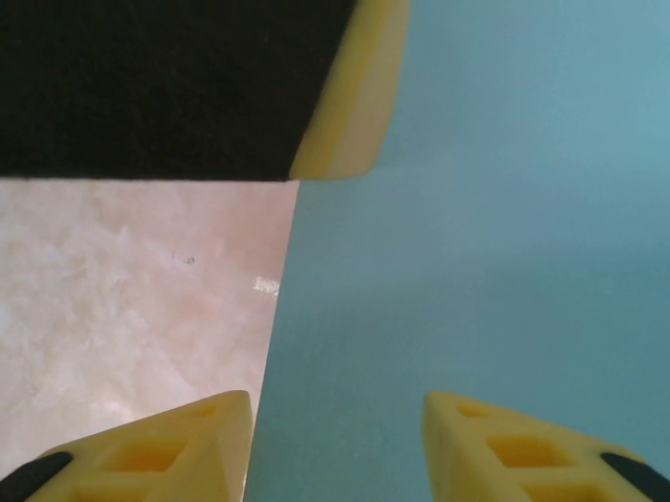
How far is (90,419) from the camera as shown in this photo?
0.638 feet

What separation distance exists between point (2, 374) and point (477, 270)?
244 millimetres

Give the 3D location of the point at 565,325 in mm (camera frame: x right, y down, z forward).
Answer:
(83, 25, 147)

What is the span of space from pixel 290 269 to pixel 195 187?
69 mm

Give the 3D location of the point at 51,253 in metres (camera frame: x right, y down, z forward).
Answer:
(-0.156, -0.001, 0.223)

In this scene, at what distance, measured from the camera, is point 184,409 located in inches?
3.15

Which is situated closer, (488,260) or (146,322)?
(488,260)

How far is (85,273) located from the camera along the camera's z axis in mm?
214

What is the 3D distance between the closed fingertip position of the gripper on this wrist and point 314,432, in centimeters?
7.8

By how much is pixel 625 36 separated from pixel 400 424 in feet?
0.581

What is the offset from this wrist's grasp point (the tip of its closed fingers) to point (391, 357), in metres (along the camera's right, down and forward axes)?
(0.021, 0.004, 0.068)

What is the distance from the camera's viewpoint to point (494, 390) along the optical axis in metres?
0.149

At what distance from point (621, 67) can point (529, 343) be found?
4.54 inches

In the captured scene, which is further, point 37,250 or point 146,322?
point 37,250

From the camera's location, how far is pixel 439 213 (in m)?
0.169

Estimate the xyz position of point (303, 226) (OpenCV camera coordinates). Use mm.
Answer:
(-14, -13, 184)

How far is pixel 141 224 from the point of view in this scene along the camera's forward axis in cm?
21.0

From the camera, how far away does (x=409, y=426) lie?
0.154 metres

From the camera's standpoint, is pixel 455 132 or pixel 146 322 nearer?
pixel 455 132

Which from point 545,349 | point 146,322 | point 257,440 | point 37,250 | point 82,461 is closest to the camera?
point 82,461

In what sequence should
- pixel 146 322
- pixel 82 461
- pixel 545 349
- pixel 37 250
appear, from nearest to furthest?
1. pixel 82 461
2. pixel 545 349
3. pixel 146 322
4. pixel 37 250

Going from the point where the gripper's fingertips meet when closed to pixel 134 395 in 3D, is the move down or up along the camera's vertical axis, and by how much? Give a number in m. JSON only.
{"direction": "down", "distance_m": 0.030}

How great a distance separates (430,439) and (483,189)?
0.365 feet

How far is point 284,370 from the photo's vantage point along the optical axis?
0.173 m

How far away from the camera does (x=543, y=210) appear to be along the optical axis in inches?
6.17

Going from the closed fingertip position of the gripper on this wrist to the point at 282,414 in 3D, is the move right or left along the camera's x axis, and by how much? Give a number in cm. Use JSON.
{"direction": "left", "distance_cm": 2.2}
